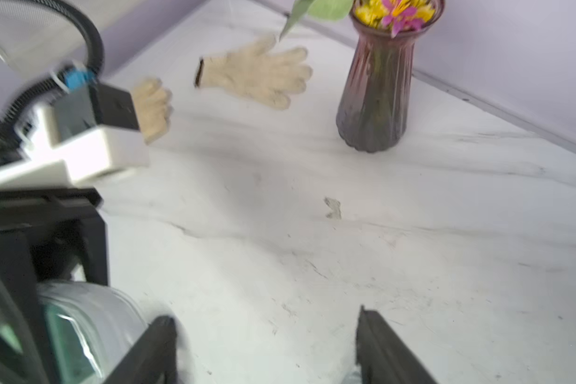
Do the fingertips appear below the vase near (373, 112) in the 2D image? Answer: yes
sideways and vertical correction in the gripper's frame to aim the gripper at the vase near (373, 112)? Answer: right by 14.6 cm; down by 5.9 cm
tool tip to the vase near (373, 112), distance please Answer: 37.8 cm
